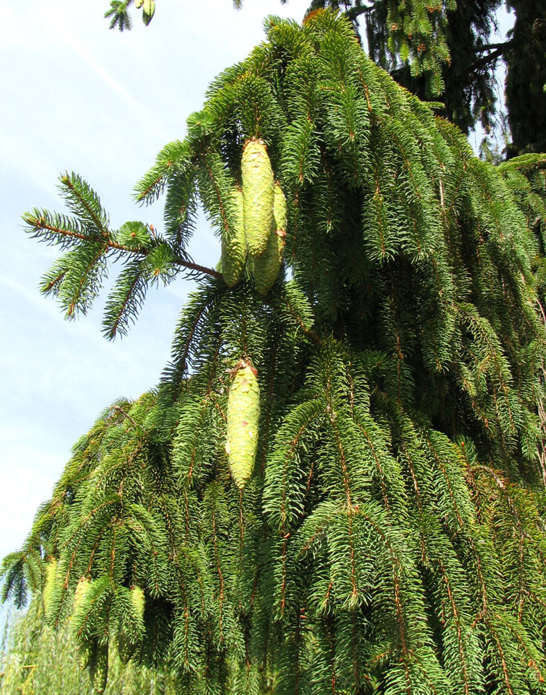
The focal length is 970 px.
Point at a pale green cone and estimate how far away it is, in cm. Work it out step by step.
Location: (242, 422)
Edge pixels: (240, 488), (245, 361)
Apparent size = √((245 − 240)² + (488 − 361)²) = 127 px
Physical size ≈ 12.5 cm
Distance from the camera = focal length × physical size ÷ apparent size = 970 × 12.5 ÷ 127 = 95.5 cm
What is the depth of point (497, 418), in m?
1.264
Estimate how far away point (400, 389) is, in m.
1.113
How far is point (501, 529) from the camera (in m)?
1.089
